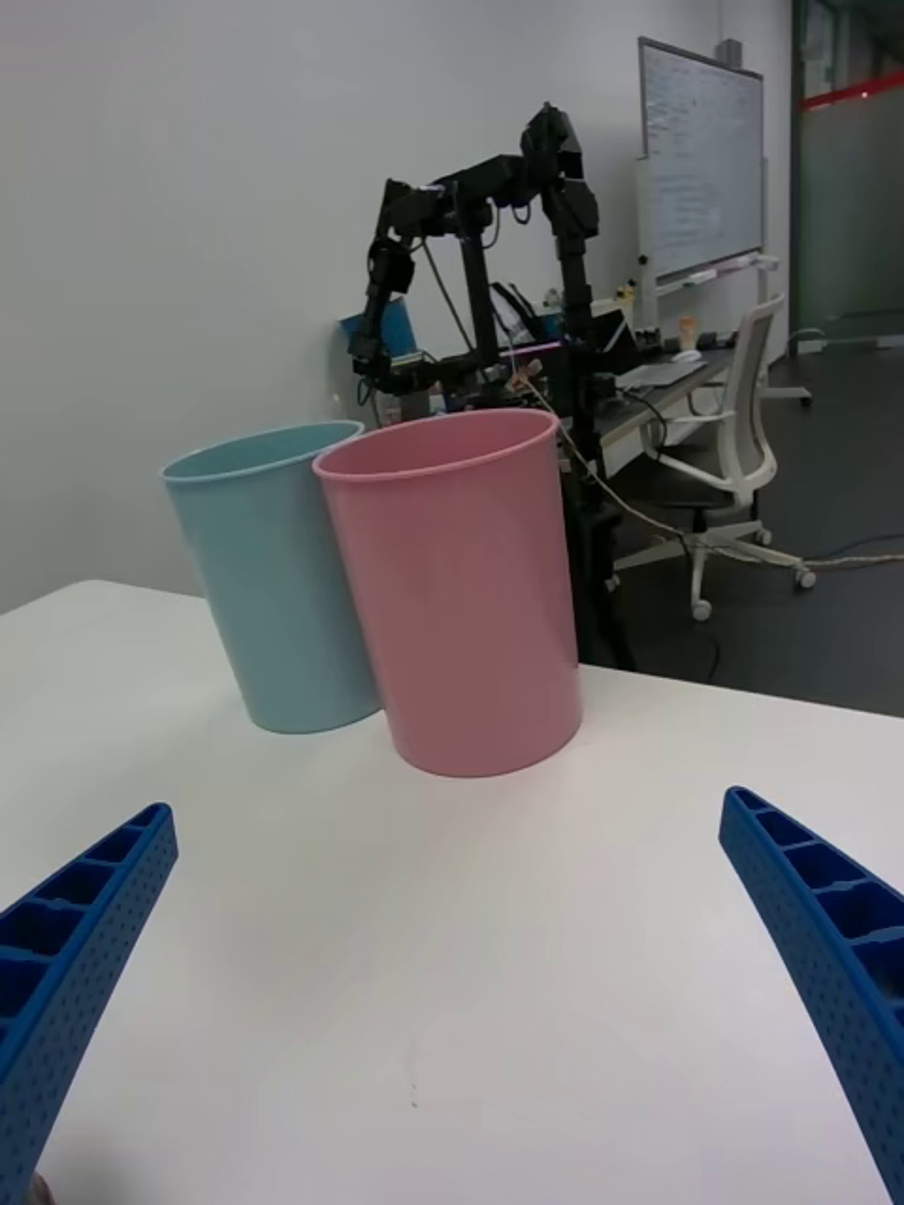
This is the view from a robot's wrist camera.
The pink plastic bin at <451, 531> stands 218 mm high.
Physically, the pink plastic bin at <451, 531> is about 264 mm in length.
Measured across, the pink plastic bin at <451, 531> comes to 144 mm.
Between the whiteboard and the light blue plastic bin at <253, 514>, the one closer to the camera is the light blue plastic bin.
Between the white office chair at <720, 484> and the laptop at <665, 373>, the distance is 470 mm.
